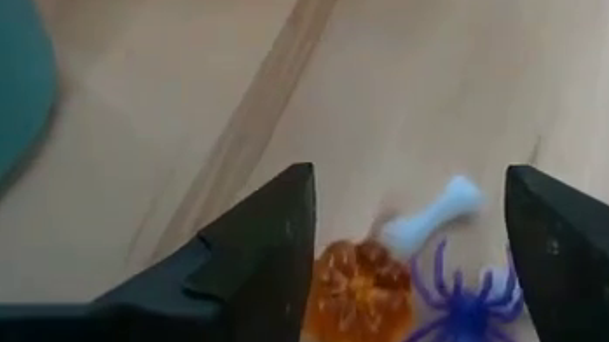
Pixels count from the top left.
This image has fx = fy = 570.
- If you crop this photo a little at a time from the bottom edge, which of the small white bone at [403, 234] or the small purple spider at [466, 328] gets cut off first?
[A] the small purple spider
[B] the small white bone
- [A] the small purple spider
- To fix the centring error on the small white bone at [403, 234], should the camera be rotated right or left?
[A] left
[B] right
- [B] right
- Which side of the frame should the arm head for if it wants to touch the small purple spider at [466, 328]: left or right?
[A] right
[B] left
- [A] right
